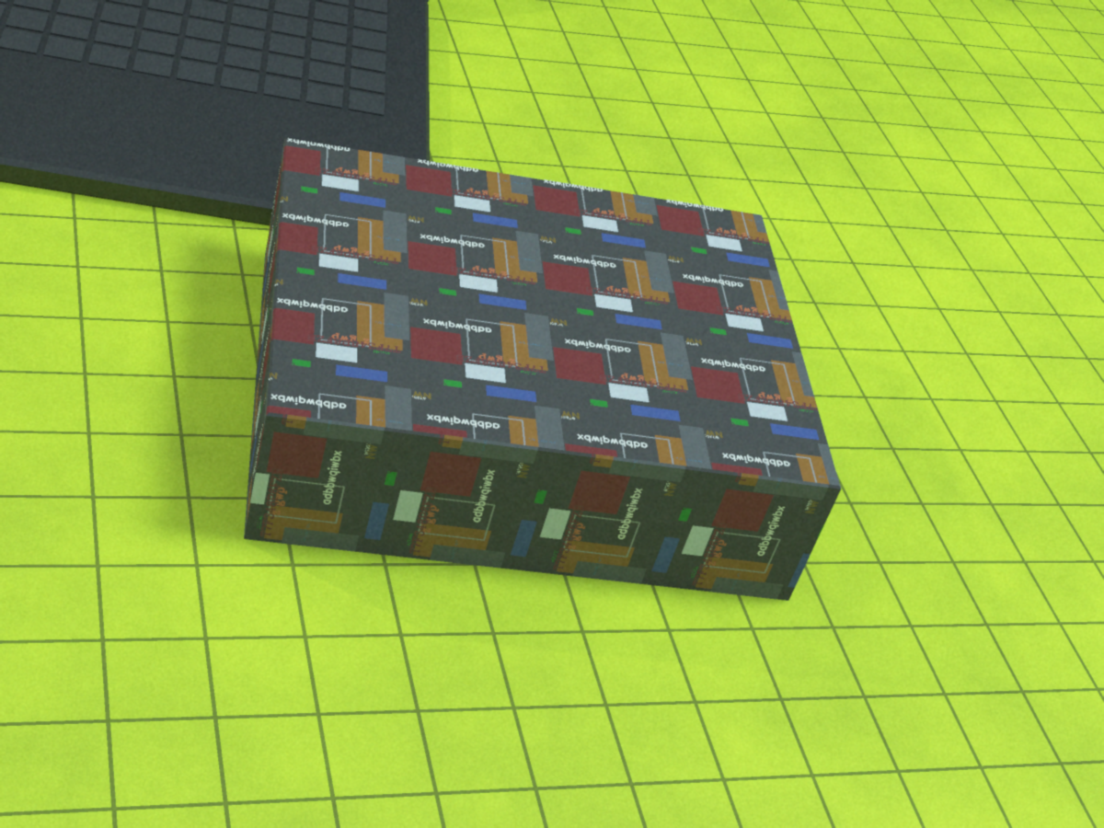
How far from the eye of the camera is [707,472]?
595 mm

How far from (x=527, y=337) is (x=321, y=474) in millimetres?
92

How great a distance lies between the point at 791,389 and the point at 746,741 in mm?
130

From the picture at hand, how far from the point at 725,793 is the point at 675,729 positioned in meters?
0.028

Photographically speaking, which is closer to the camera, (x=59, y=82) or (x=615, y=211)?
(x=615, y=211)

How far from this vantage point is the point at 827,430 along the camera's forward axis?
0.723m

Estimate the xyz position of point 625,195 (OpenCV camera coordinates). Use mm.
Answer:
(29, -87, 712)

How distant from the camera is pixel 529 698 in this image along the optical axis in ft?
1.891

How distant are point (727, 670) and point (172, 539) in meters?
0.192

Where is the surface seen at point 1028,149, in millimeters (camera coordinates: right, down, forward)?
(255, -141, 953)

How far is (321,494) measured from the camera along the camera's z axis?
1.929 feet

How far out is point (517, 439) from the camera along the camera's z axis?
583mm

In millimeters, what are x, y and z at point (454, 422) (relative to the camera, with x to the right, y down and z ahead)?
(-32, 3, 582)

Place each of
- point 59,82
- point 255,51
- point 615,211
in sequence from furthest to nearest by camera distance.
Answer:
1. point 255,51
2. point 59,82
3. point 615,211

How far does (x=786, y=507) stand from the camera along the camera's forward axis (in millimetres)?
608

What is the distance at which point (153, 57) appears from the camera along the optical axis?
2.591 feet

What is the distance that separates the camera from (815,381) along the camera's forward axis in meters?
0.747

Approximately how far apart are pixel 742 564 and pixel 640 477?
5.8cm

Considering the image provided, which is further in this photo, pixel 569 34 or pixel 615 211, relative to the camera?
pixel 569 34

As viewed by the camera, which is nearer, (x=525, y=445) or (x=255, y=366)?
(x=525, y=445)

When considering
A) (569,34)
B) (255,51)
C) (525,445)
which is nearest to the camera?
(525,445)

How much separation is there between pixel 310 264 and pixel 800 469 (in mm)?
185

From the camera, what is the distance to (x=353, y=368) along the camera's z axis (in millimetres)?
590
